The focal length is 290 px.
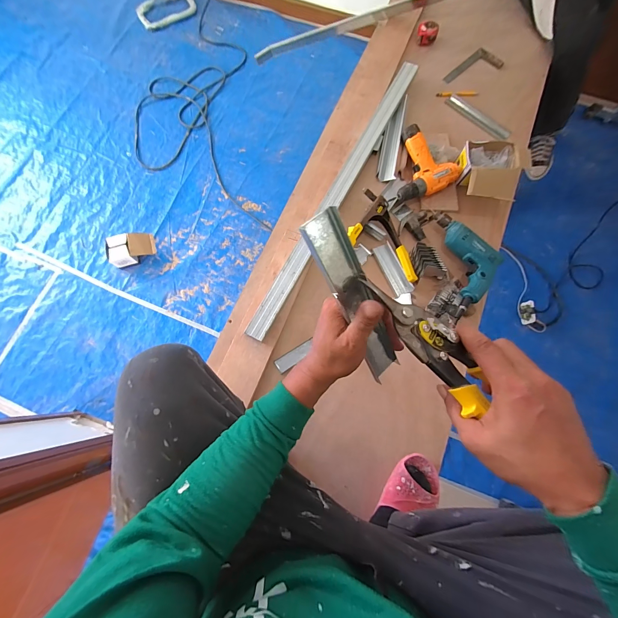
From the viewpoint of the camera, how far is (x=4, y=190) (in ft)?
5.443

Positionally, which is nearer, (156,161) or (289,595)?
(289,595)

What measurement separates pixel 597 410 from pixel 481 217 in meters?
1.235

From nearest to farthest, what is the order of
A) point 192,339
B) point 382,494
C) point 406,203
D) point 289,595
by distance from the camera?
1. point 289,595
2. point 382,494
3. point 406,203
4. point 192,339

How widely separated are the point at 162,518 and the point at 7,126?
2.530 m

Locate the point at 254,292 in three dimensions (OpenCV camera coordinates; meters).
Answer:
(-0.143, -0.043, 0.770)

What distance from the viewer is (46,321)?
1473 mm

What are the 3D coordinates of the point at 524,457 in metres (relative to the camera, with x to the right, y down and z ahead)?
(0.171, 0.118, 0.233)

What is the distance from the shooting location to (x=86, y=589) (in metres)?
0.227

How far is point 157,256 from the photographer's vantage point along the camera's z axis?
61.66 inches

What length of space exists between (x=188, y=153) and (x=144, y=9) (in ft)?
3.751

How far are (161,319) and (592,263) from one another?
2269 mm

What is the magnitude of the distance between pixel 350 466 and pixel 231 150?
5.805 feet

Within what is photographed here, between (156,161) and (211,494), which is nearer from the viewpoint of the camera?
(211,494)

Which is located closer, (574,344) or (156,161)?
(574,344)

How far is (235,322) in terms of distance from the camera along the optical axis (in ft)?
2.472

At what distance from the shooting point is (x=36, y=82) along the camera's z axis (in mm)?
1818

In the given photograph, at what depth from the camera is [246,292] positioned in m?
0.780

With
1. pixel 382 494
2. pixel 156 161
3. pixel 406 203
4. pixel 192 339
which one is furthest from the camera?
pixel 156 161

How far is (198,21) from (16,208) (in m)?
1.677

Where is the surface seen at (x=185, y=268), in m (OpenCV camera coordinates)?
(-0.645, -0.214, 1.543)

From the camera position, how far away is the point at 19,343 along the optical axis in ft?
4.754

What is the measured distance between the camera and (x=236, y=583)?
35.0 cm
